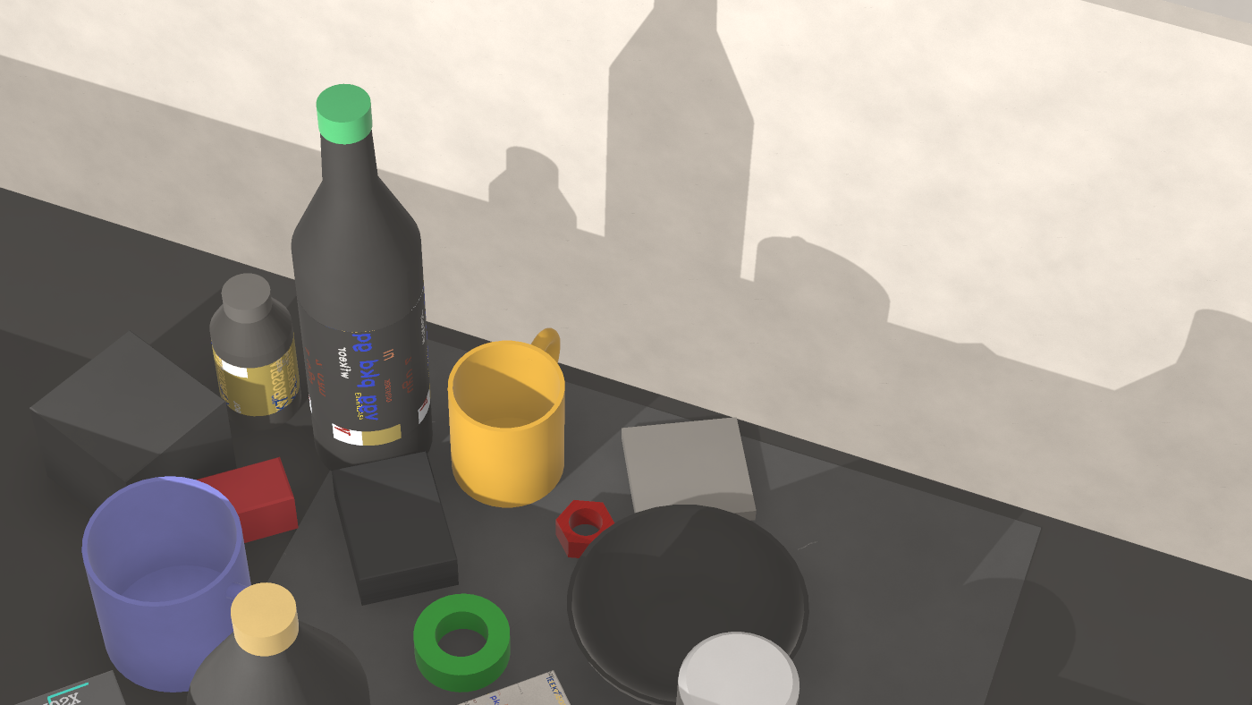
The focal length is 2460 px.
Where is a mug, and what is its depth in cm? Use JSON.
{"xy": [161, 563], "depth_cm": 150.9}
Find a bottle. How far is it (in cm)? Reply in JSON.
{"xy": [255, 354], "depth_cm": 153.1}
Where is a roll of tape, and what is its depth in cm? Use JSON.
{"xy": [468, 666], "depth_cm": 145.6}
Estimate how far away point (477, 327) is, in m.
2.071
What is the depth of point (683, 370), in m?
2.011
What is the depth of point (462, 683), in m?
1.460
